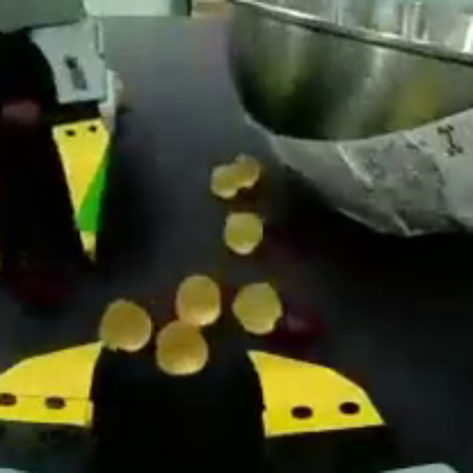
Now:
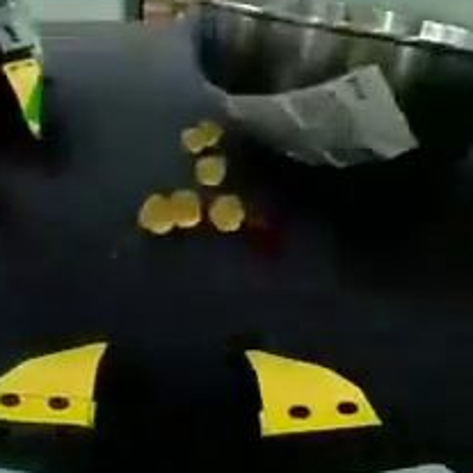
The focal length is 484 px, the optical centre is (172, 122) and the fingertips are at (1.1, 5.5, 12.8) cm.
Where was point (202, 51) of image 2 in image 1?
[243, 74]
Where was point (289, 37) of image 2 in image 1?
[354, 58]
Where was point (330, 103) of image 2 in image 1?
[411, 157]
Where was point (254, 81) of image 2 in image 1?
[310, 116]
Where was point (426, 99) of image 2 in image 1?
out of view
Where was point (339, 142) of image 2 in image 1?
[417, 206]
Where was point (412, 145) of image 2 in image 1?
out of view
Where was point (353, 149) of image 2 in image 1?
[433, 216]
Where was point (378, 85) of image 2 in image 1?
out of view
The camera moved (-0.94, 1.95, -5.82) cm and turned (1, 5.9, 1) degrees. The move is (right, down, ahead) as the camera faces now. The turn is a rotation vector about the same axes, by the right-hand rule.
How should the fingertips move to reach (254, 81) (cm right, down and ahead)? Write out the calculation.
In image 1: (310, 116)
Lens distortion: small
Without the rotation = (310, 116) rotated by (-1, -5.9, -1) degrees = (257, 123)
Disparity in y = 123 − 81 = 42 px
Pixels from centre = 123 − 122 = 1 px
Depth = (focal length × move down − pixels from centre × move ahead) ÷ disparity = (484 × 1.95 − 1 × (-5.82)) ÷ 42 = (943.8 − (-5.82)) ÷ 42 = 949.62 ÷ 42 = 22.6 cm
Right of the camera = (x − centre x) × depth ÷ focal length = (254 − 172) × 22.6 ÷ 484 = 3.8 cm
Down from the camera = (y − centre y) × depth ÷ focal length = (81 − 122) × 22.6 ÷ 484 = -1.9 cm
Offset = (right, down, depth) − fingertips = (3.8, -1.9, 22.6) − (1.1, 5.5, 12.8) = (2.7, -7.4, 9.8) cm
Between the fingers? no
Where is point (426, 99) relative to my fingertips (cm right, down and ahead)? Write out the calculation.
In image 1: out of view, so can't triangulate
Depth ≈ 18.0 cm
Right of the camera ≈ 10.5 cm
Down from the camera ≈ -1.0 cm
Offset = (right, down, depth) − fingertips = (10.5, -1.0, 18.0) − (1.1, 5.5, 12.8) = (9.4, -6.5, 5.2) cm
Between the fingers? no
